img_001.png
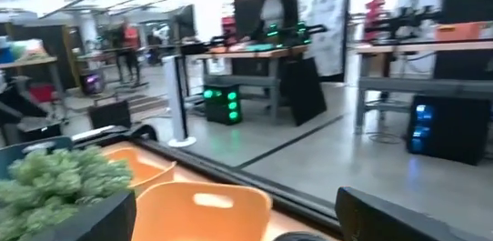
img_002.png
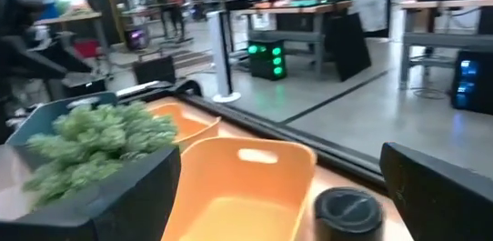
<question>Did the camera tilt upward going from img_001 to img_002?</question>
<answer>no</answer>
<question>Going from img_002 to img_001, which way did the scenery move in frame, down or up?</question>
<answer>down</answer>
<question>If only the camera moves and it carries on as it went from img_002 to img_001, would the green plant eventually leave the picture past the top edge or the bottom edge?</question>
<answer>the bottom edge</answer>
